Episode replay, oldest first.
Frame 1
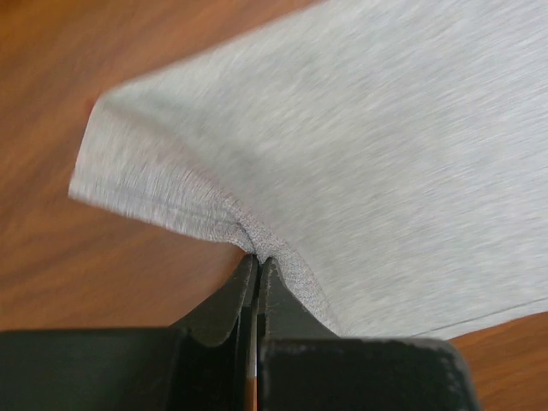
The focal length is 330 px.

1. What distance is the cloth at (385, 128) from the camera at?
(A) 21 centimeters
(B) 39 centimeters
A
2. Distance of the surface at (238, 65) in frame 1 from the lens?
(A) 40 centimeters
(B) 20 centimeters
B
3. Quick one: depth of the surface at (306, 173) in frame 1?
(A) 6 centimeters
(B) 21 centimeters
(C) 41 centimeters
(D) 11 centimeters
B
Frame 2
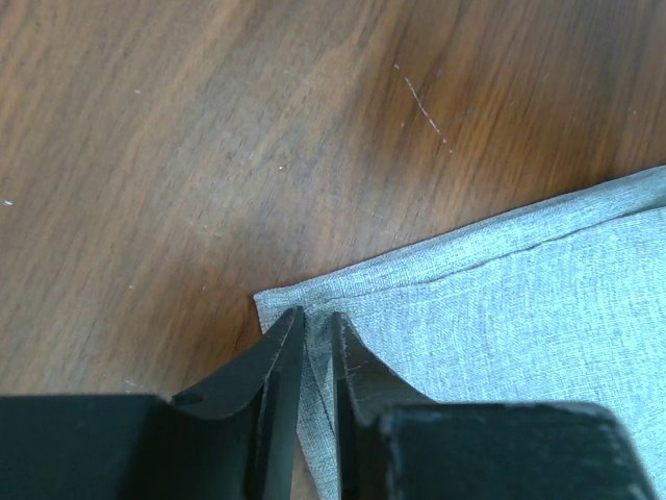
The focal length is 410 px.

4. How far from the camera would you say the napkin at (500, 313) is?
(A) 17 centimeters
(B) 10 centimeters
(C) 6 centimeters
A
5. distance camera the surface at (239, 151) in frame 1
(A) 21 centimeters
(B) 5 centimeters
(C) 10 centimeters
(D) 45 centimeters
A
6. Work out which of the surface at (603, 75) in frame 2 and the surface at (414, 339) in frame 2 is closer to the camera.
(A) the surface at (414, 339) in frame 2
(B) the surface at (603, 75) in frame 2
A
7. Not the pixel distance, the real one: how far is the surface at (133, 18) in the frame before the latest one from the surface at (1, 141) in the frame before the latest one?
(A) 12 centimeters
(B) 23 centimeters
A
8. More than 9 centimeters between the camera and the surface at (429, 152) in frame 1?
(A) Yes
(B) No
A
